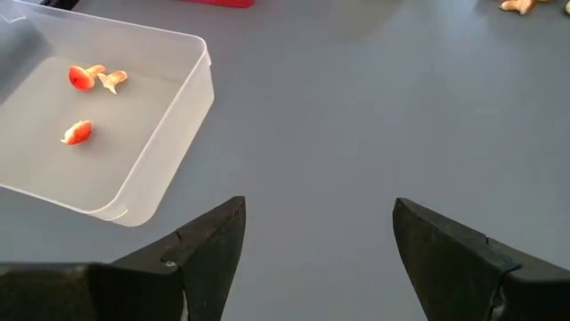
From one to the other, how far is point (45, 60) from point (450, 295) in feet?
1.544

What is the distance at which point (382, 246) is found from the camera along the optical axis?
9.77 inches

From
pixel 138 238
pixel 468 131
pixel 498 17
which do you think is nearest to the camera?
pixel 138 238

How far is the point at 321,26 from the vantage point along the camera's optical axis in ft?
1.251

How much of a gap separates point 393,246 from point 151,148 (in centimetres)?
21.6

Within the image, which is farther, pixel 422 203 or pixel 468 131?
pixel 468 131

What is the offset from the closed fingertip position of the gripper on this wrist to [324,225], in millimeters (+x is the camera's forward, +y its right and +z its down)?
(148, 23, 36)

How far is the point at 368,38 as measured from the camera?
369mm

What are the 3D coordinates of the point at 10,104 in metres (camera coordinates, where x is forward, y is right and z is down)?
(0.324, -0.314, -0.066)

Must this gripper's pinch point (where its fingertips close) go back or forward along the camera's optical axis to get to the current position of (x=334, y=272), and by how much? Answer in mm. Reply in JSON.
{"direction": "forward", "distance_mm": 129}

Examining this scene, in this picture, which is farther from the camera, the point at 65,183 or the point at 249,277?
the point at 65,183

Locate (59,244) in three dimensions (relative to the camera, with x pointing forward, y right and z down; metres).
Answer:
(0.253, -0.202, 0.072)

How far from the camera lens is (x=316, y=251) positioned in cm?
24.7

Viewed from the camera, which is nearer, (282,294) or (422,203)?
(282,294)

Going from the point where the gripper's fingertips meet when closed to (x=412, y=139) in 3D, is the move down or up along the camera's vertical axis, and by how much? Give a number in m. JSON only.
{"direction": "up", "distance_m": 0.044}

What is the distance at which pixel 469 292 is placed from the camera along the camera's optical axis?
0.062 metres

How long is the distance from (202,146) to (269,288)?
153 mm

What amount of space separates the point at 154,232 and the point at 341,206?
17.0 cm

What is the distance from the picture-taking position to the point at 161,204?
0.269 metres

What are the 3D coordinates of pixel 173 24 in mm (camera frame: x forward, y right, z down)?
(388, -155, -188)

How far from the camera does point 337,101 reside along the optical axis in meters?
0.322

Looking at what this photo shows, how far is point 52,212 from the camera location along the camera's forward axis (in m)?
0.267

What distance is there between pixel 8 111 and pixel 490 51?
0.572 meters

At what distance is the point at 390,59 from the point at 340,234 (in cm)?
22.8

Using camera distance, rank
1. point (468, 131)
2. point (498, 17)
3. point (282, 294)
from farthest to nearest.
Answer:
point (498, 17), point (468, 131), point (282, 294)

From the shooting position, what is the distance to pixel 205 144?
0.981 ft

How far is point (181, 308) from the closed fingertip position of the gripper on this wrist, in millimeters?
58
